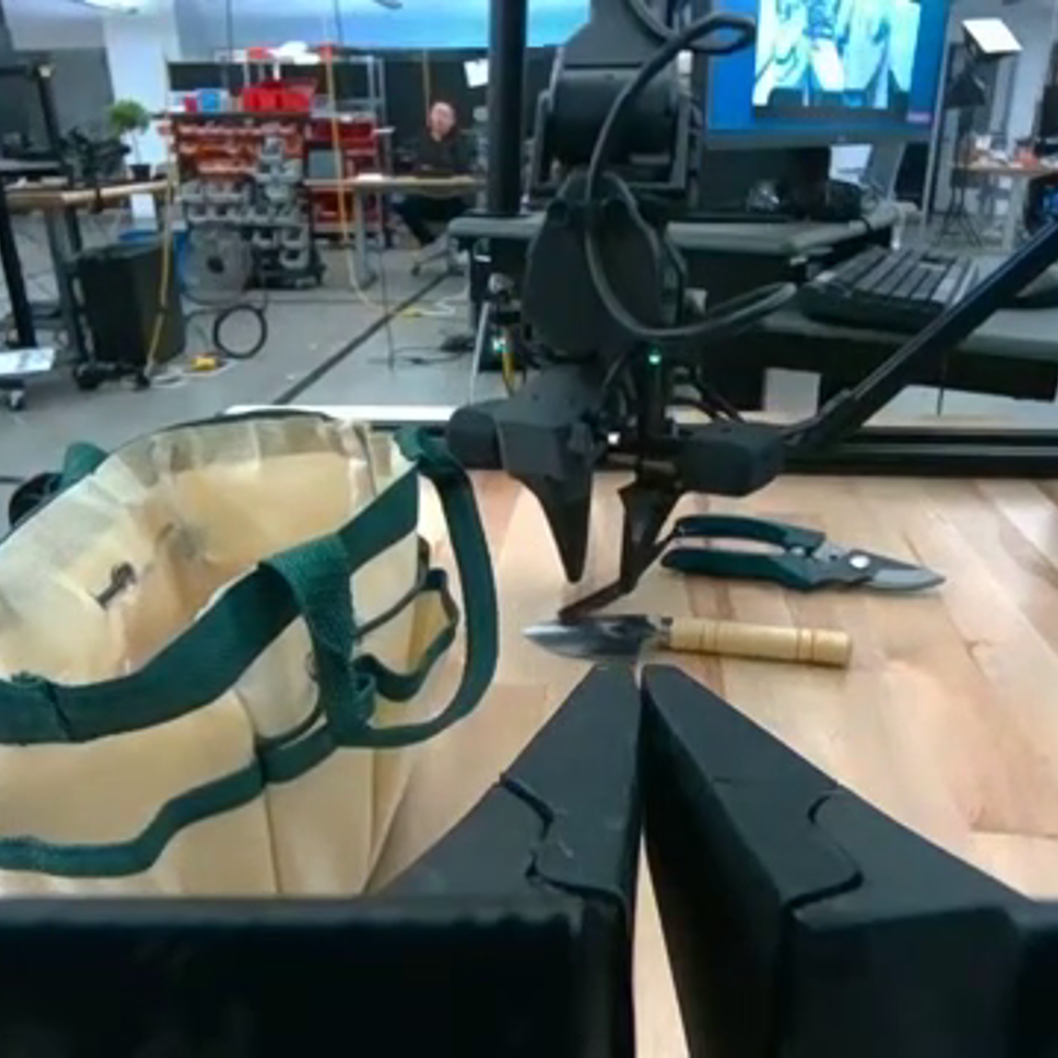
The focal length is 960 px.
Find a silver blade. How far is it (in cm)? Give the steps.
Position in the image: (618, 633)
Edge pixels: (527, 636), (656, 636)
Span in the image = 656 - 527 = 129 px
True span: about 7.1 cm
Distance from the camera = focal length * true span / span in the image = 960 * 7.1 / 129 = 52.8 cm
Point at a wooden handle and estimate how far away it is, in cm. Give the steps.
Position in the image: (703, 636)
Edge pixels: (670, 633), (849, 650)
Span in the image = sqrt((849 - 670)^2 + (650 - 633)^2) = 180 px
True span: about 9.3 cm
Distance from the camera = focal length * true span / span in the image = 960 * 9.3 / 180 = 49.6 cm
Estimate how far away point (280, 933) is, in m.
0.035
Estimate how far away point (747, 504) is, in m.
0.720
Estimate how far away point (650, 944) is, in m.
0.320
